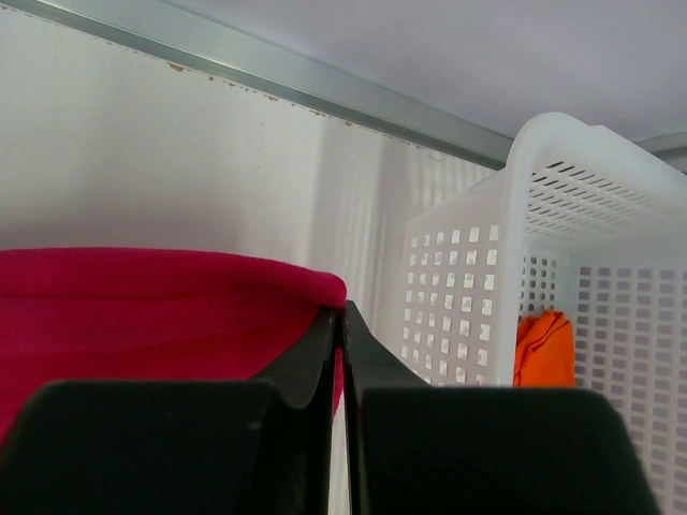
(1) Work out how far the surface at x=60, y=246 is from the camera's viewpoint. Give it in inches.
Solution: The surface at x=60, y=246 sits about 6.7in away.
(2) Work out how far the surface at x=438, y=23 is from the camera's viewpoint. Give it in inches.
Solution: The surface at x=438, y=23 sits about 8.2in away.
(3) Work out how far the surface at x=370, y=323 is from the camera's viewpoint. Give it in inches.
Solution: The surface at x=370, y=323 sits about 10.0in away.
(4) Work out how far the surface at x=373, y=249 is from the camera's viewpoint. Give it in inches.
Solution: The surface at x=373, y=249 sits about 10.1in away.
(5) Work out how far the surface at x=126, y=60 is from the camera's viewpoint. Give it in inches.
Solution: The surface at x=126, y=60 sits about 7.2in away.
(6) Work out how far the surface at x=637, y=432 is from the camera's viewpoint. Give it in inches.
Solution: The surface at x=637, y=432 sits about 12.7in away.
